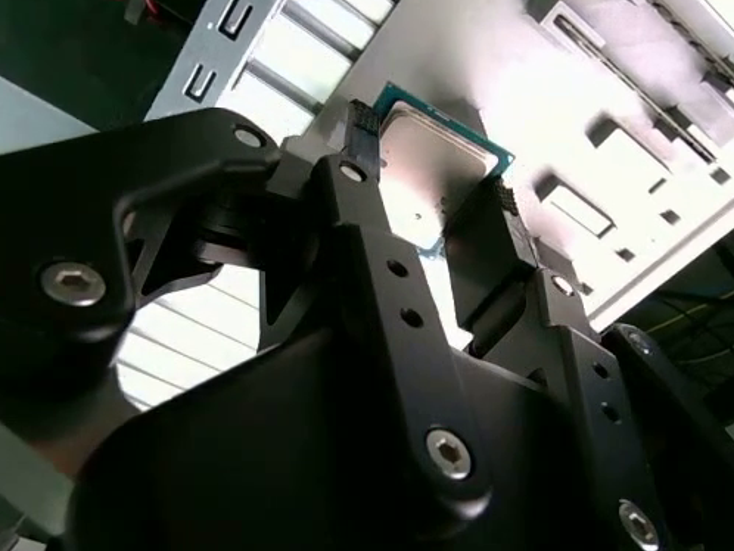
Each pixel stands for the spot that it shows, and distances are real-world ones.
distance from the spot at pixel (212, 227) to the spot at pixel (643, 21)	304 mm
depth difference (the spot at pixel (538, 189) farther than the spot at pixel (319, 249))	275 mm
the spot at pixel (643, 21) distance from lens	316 mm
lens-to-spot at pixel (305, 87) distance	347 mm
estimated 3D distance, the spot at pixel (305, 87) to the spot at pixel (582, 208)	192 mm
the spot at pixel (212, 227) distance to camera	110 mm
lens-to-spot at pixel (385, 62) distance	333 mm
